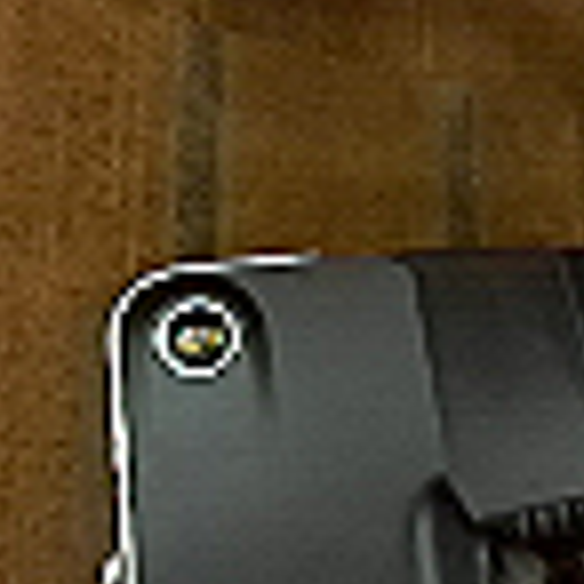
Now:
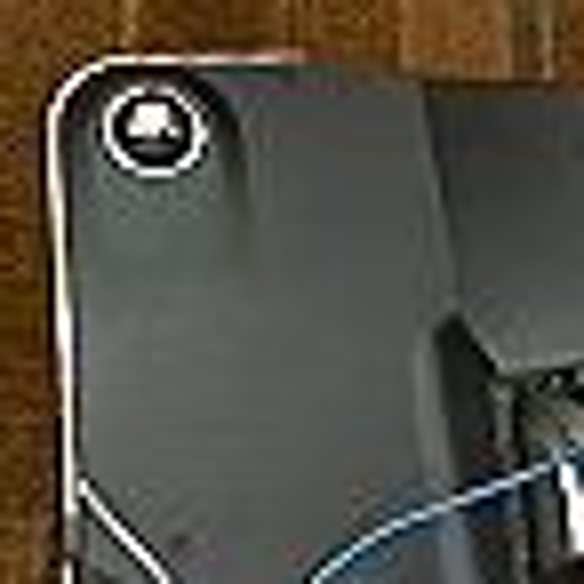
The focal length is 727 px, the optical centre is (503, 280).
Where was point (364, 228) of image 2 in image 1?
[368, 404]
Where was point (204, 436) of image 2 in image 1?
out of view
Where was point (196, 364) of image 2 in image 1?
[231, 535]
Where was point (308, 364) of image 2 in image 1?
[323, 528]
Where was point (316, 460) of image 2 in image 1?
out of view
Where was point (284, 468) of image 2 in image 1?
out of view
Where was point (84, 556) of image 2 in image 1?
out of view
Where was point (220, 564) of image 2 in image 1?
out of view
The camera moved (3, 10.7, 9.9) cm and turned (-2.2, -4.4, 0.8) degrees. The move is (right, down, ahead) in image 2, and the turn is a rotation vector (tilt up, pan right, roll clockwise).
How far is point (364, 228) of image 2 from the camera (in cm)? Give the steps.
Same point in image 1: (368, 404)
Lens distortion: small
Corrected for the turn = (368, 404) rotated by (2.2, 4.4, -0.8) degrees = (427, 376)
Shift in y = 376 − 228 = 148 px
Pixels from centre = 376 − 280 = 96 px
Depth = (focal length × move down − pixels from centre × move ahead) / shift = (727 × 10.7 − 96 × 9.9) / 148 = (7778.9 − 950.4) / 148 = 6828.5 / 148 = 46.1 cm
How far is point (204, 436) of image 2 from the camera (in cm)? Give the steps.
Same point in image 1: out of view, so can't triangulate
Depth ≈ 39.4 cm
